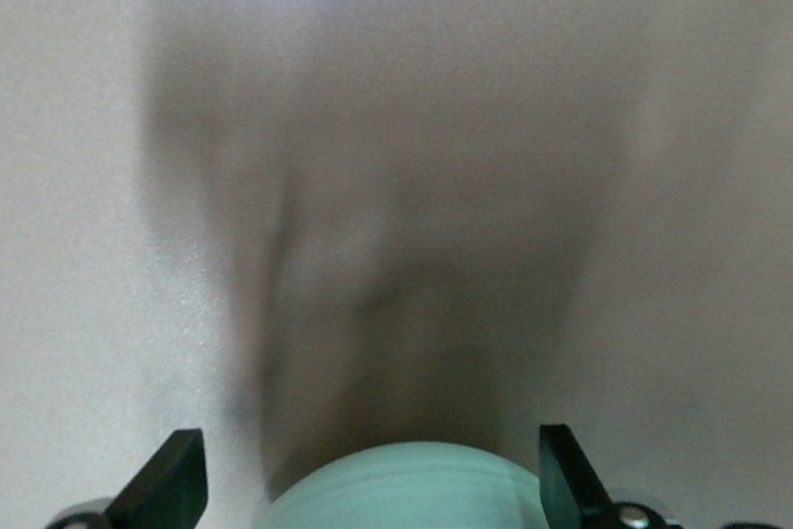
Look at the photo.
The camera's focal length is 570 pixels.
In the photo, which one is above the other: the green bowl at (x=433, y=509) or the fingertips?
The fingertips
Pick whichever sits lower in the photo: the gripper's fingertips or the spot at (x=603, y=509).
The spot at (x=603, y=509)
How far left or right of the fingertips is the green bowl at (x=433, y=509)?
Right: 16 millimetres
